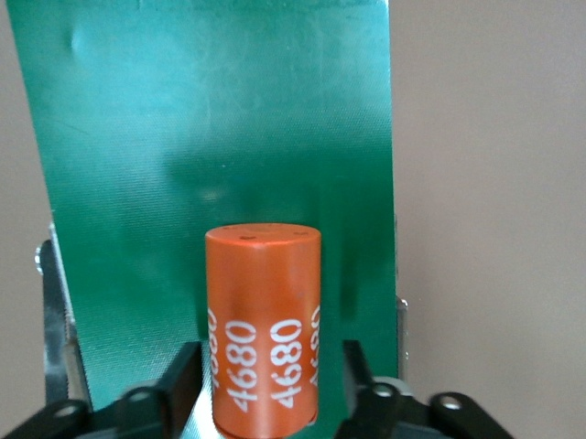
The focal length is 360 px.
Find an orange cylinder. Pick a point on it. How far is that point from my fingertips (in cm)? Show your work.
Where the fingertips would meet: at (273, 357), depth ≈ 16.4 cm
Orange cylinder: at (264, 329), depth ≈ 12.0 cm
Forward = object depth − fingertip depth = 12.0 − 16.4 = -4.4 cm
Right of the fingertips ≈ 0.0 cm
Down from the fingertips ≈ -2.6 cm
Distance = √(forward² + right² + down²) = √((-4.4)² + 0.0² + (-2.6)²) = 5.1 cm
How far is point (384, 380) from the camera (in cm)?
12.4
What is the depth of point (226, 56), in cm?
14.3
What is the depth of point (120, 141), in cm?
14.4
